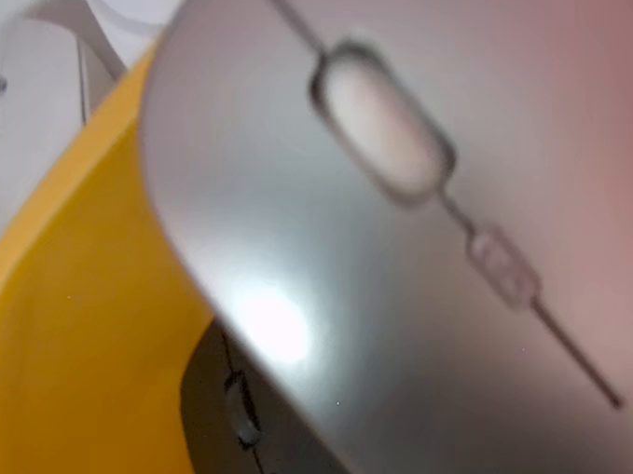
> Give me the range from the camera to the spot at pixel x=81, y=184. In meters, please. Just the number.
0.116
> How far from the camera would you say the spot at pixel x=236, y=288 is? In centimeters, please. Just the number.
8.0
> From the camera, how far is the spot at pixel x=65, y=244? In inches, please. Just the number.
4.9
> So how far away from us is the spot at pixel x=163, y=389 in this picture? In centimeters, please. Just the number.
16.1
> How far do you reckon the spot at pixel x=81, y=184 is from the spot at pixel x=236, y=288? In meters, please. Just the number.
0.048
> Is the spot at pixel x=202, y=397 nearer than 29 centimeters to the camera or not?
Yes
